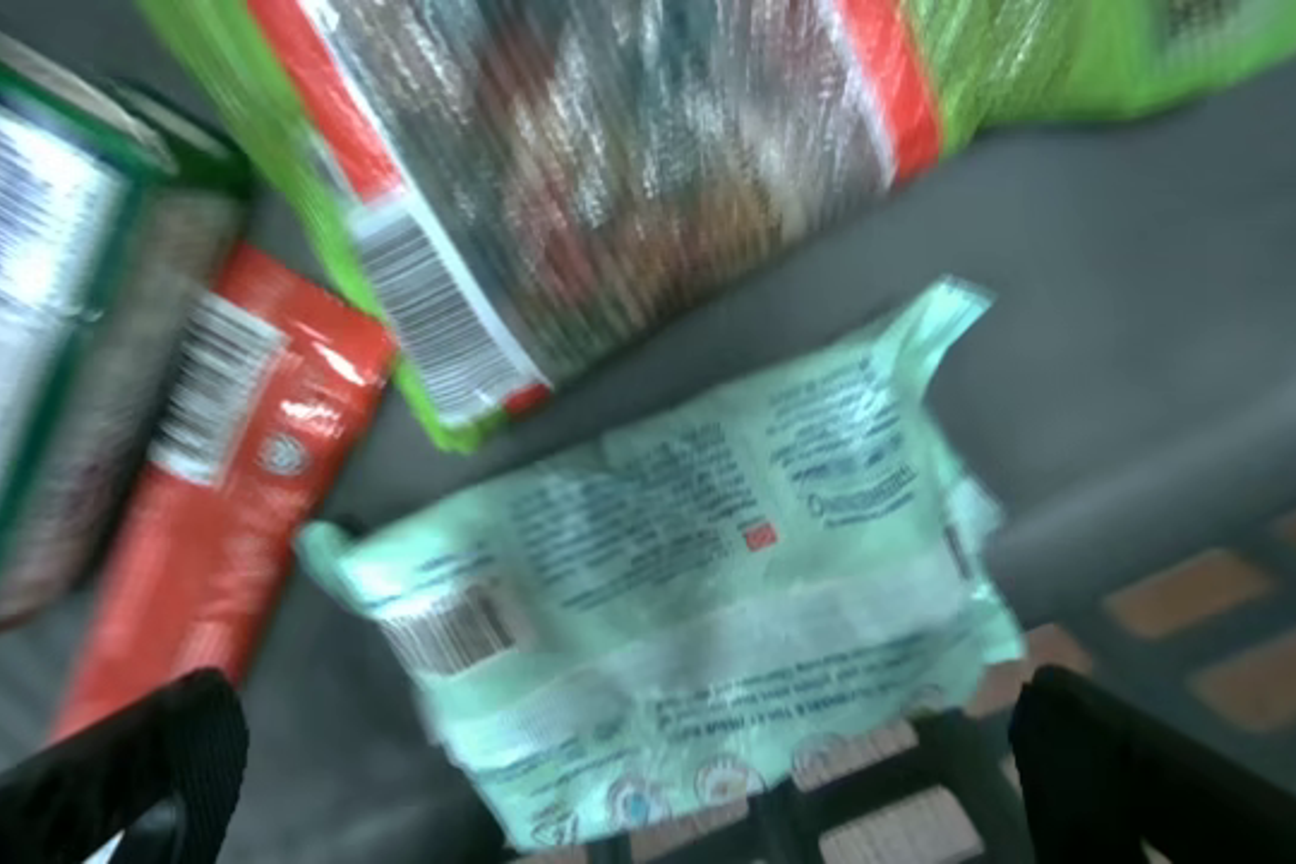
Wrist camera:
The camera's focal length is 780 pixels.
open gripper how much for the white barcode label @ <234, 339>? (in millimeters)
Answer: The white barcode label @ <234, 339>: about 15 mm.
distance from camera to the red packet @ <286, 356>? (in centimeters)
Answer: 14.2 cm, roughly.
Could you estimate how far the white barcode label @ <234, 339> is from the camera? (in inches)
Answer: Close to 5.6 in.
